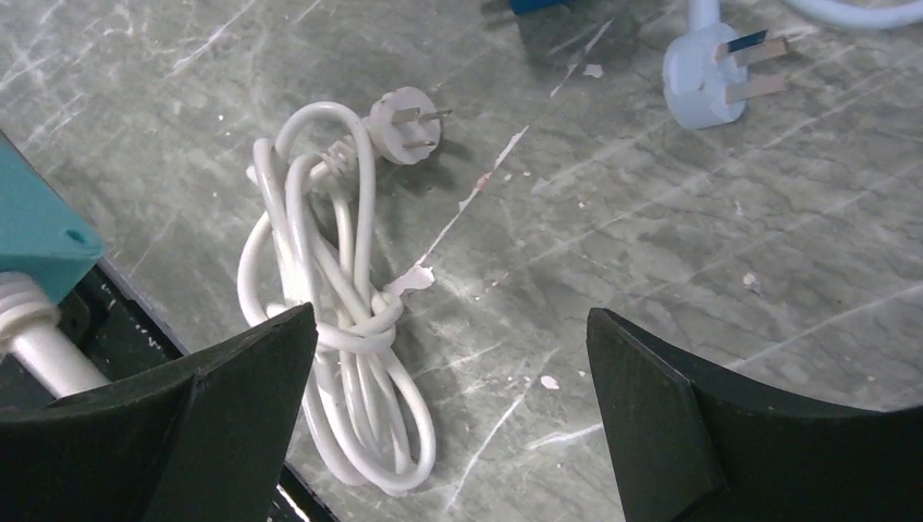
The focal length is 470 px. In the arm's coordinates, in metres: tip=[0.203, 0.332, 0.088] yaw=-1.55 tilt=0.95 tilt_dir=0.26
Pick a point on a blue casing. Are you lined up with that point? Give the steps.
Blue casing: at (49, 244)
Going straight down, the gripper lands at: (510, 304)
Error right in the image ~ -0.066 m
Error up in the image ~ 0.020 m
Image right, in the arm's axes = (cos(yaw), sin(yaw)) = (cos(-1.55), sin(-1.55)) = (0.021, -1.000)
Image up, in the arm's axes = (-sin(yaw), cos(yaw)) = (1.000, 0.021)
Move = error right * image right + error up * image up = -0.066 * (0.021, -1.000) + 0.020 * (1.000, 0.021) = (0.019, 0.066) m
New position = tip + move = (0.203, 0.332) + (0.019, 0.066) = (0.222, 0.398) m
Distance to move = sqrt(0.019**2 + 0.066**2) = 0.069 m
Lined up (within 0.02 m)? 0.069 >= 0.02, so no
